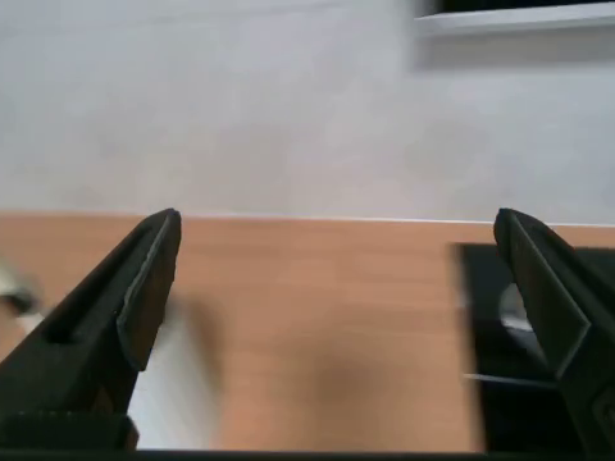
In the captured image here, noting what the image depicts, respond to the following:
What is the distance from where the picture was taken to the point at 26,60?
0.75 metres

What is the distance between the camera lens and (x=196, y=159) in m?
0.81

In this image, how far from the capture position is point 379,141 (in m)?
0.73

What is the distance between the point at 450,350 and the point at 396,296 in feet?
0.42

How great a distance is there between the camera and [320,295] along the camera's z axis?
2.253ft

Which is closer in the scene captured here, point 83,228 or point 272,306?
point 272,306

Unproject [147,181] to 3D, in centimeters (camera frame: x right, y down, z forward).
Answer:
(-32.5, -10.1, 85.6)

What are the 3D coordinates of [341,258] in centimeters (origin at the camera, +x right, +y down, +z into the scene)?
(6.2, 5.0, 76.4)

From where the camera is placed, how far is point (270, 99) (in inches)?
28.17

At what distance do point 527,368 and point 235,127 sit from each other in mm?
591

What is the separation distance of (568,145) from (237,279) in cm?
59.9

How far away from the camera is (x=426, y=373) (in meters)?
0.54

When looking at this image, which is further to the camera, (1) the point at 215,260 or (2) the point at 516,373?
(1) the point at 215,260

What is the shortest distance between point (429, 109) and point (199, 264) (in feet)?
1.62

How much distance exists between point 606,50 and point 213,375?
2.378 feet

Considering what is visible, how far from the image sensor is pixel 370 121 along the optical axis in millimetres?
709

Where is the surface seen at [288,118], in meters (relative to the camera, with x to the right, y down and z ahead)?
(-0.032, -0.196, 0.730)

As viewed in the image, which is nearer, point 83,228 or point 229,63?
point 229,63

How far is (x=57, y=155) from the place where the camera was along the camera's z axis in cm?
85.7

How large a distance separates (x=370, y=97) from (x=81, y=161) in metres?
0.60

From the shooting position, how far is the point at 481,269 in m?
0.68
